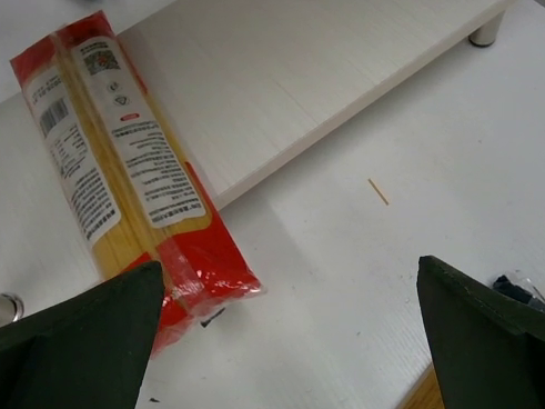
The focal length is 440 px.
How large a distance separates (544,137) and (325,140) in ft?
0.584

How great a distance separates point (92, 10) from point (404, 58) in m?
0.365

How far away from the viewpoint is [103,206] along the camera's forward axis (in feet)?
0.879

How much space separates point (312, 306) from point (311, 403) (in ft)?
0.214

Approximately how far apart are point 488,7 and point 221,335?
31.5 centimetres

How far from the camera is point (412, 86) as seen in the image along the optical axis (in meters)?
0.382

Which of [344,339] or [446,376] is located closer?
[446,376]

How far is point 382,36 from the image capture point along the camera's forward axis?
0.325m

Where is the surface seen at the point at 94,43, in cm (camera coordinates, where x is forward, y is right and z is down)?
(33.6, -13.1, -11.9)

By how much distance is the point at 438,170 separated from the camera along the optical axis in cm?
34.3

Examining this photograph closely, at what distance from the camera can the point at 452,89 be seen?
1.227 ft

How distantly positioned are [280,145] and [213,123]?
52 mm

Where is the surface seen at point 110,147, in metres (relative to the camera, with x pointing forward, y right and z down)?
(0.286, -0.102, -0.036)

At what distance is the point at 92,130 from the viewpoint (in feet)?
0.965

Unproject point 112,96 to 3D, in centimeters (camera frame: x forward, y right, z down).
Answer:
(30.8, -10.9, -7.4)

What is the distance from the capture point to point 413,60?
310mm

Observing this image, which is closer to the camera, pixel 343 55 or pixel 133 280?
pixel 133 280

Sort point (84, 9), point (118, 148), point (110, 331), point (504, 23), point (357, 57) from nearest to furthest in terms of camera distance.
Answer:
1. point (110, 331)
2. point (118, 148)
3. point (357, 57)
4. point (504, 23)
5. point (84, 9)

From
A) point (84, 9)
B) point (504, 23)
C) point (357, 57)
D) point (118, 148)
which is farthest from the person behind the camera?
point (84, 9)

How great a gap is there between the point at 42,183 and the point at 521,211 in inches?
13.87

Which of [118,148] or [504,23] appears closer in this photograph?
[118,148]

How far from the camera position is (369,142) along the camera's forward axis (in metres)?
0.364

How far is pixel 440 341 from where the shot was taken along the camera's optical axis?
122mm
